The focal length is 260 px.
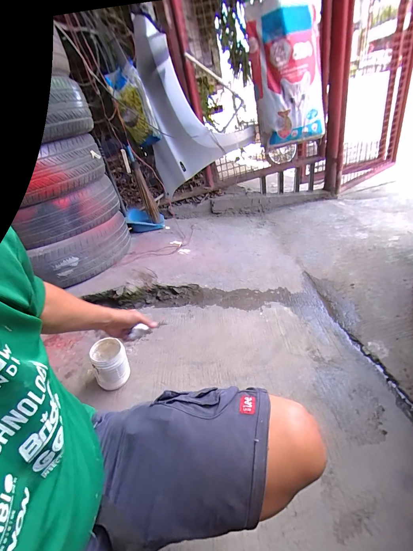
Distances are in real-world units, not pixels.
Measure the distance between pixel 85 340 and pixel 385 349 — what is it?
1.125 metres

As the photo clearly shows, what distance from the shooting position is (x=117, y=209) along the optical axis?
1.514m

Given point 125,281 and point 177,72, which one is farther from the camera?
point 177,72

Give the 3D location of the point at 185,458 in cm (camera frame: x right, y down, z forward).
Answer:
(-2.8, 24.9, 35.1)

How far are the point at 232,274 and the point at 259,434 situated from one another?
41.73 inches

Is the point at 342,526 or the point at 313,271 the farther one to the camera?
the point at 313,271

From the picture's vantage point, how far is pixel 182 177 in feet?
6.021

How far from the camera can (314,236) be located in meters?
1.676

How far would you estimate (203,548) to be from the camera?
1.717ft

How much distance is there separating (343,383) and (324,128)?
5.740 ft

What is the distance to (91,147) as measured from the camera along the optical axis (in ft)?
4.382

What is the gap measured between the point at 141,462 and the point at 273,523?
0.412 meters

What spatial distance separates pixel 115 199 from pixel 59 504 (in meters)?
1.483

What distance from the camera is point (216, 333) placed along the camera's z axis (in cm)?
100.8

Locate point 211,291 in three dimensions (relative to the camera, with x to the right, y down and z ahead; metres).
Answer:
(0.026, 0.077, 1.241)

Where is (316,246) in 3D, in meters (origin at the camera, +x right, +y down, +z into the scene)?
(0.663, -0.173, 1.561)

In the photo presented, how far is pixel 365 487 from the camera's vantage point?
61.5 centimetres

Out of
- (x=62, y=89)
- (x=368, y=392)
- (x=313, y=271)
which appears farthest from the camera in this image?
(x=313, y=271)

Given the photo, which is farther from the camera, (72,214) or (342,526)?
(72,214)

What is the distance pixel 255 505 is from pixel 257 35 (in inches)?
76.05

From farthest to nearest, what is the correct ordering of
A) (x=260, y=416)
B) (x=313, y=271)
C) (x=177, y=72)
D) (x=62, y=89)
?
(x=177, y=72) → (x=313, y=271) → (x=62, y=89) → (x=260, y=416)

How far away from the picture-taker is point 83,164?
128.7 cm

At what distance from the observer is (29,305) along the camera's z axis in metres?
0.264
